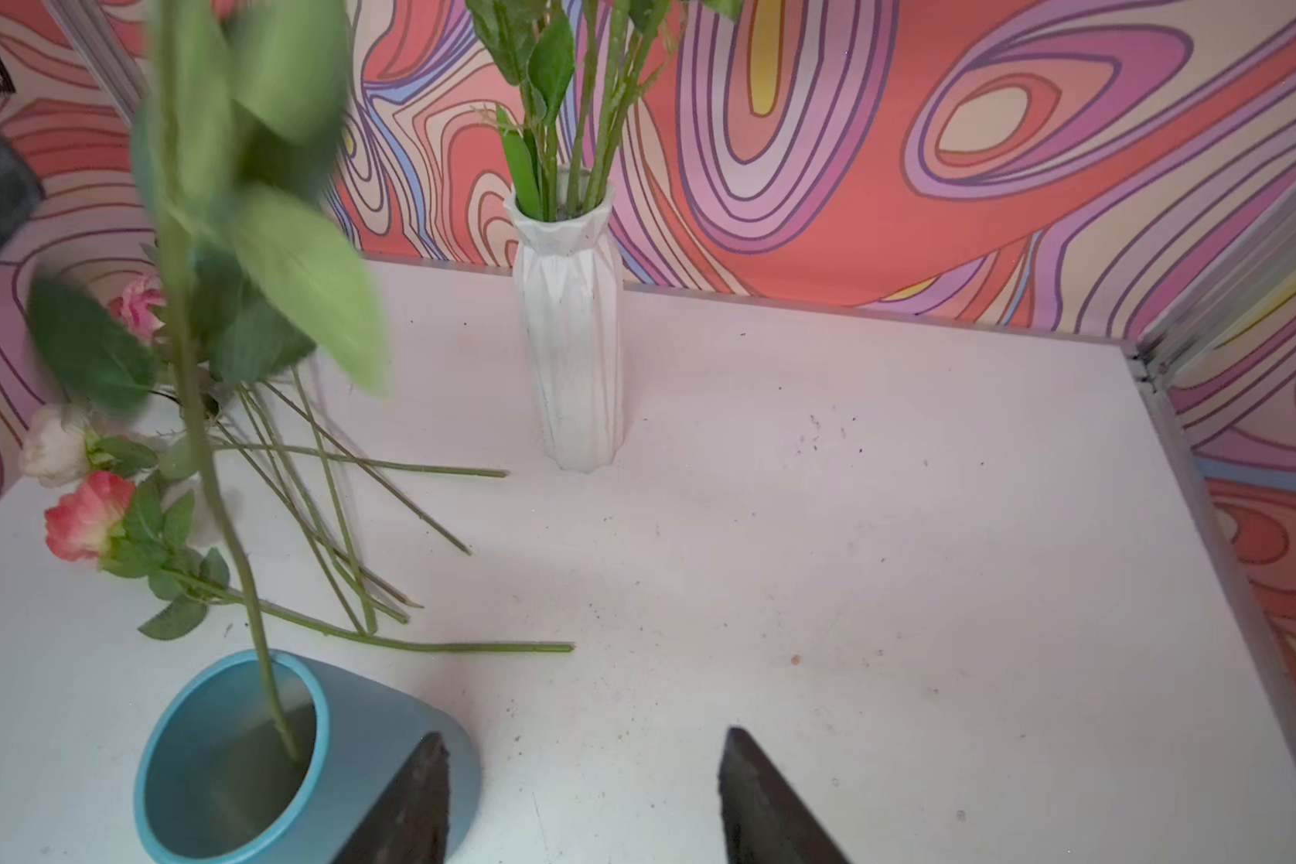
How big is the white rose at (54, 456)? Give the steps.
True size ≈ 7.6 cm
Endpoints: (54, 404), (54, 486)
Apparent size = 486 - 404 = 82 px
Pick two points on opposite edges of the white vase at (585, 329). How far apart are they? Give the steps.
True size ≈ 6.8 cm
Endpoints: (527, 335), (617, 326)
Apparent size = √((617 - 527)² + (335 - 326)²) = 90 px
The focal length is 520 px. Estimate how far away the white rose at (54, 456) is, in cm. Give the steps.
Distance from the camera = focal length × true size / apparent size = 520 × 7.6 / 82 = 48.2 cm
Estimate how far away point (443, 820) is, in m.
0.08
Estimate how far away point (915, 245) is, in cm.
55.9
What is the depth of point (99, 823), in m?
0.38
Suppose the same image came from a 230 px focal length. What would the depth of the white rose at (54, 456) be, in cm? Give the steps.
Distance from the camera = focal length × true size / apparent size = 230 × 7.6 / 82 = 21.3 cm
